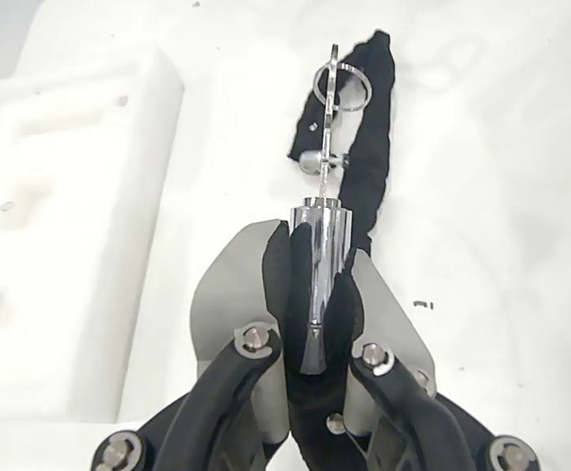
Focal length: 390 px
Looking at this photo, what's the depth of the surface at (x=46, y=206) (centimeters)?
About 31.0 cm.
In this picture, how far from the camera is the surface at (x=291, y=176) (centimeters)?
About 29.8 cm from the camera.
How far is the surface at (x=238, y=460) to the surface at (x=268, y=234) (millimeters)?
It's about 59 mm.
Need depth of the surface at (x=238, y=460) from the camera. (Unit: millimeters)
Close to 80 mm.
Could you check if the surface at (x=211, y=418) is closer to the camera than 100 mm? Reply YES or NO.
YES.
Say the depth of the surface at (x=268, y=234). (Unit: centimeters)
Close to 11.4 cm.
